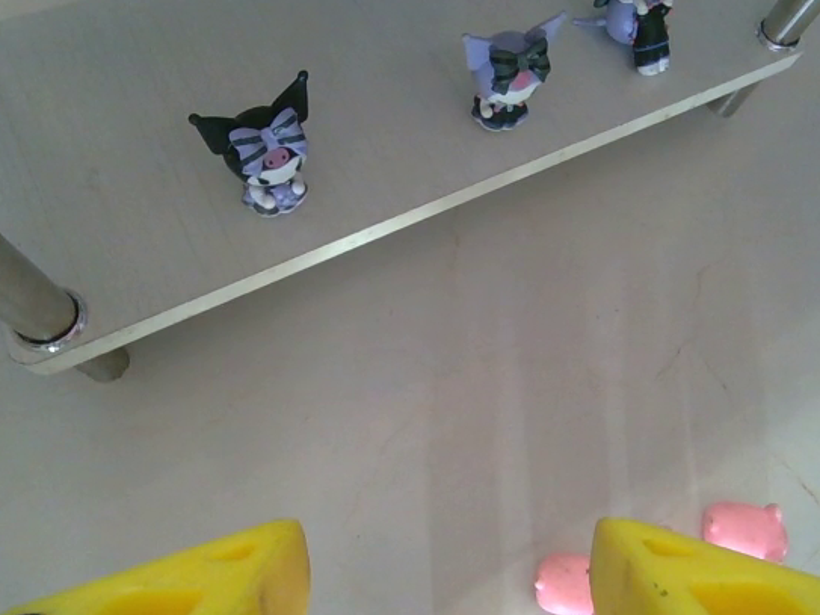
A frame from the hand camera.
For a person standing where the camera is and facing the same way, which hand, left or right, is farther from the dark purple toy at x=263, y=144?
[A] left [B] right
B
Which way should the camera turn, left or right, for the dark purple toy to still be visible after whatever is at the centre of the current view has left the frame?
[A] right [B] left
B
